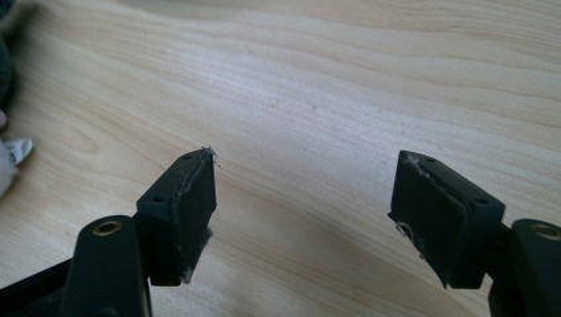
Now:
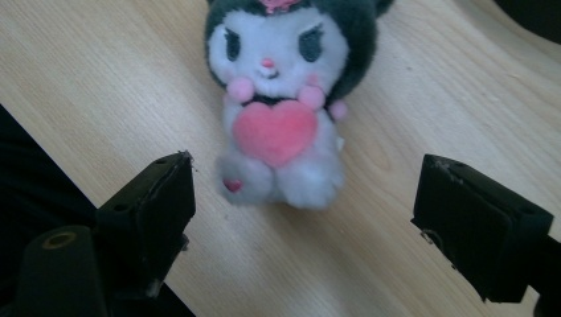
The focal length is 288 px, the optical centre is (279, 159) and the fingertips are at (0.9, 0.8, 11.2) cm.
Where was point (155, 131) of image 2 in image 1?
out of view
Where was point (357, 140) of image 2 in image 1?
[55, 136]
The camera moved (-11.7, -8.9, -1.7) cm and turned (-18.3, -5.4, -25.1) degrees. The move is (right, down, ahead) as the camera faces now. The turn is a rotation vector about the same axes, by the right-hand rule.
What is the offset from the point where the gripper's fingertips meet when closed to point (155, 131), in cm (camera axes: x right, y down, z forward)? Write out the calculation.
Same point in image 1: out of view, so can't triangulate
Estimated depth ≈ 15.5 cm
Right of the camera = (x - centre x) × depth / focal length = (155 - 279) × 15.5 / 288 = -6.7 cm
Down from the camera = (y - centre y) × depth / focal length = (131 - 159) × 15.5 / 288 = -1.5 cm
From the fingertips = (right, down, depth) - fingertips = (-6.7, -1.5, 15.5) - (0.9, 0.8, 11.2) = (-7.6, -2.3, 4.3) cm
Between the fingers? no
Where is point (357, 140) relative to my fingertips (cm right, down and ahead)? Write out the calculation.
Same point in image 1: (55, 136)
Lens distortion: small
Without the rotation = (55, 136) rotated by (18.3, 5.4, 25.1) degrees = (122, -52)
Parallax in x = 122 - 357 = -235 px
Pixels from centre = 122 - 279 = -157 px
Depth = (focal length × move right - pixels from centre × move ahead) / parallax = (288 × (-11.7) - (-157) × (-1.7)) / (-235) = (-3369.6 - 266.9) / (-235) = -3636.5 / (-235) = 15.5 cm
Right of the camera = (x - centre x) × depth / focal length = (357 - 279) × 15.5 / 288 = 4.2 cm
Down from the camera = (y - centre y) × depth / focal length = (140 - 159) × 15.5 / 288 = -1.0 cm
From the fingertips = (right, down, depth) - fingertips = (4.2, -1.0, 15.5) - (0.9, 0.8, 11.2) = (3.3, -1.8, 4.3) cm
Between the fingers? no
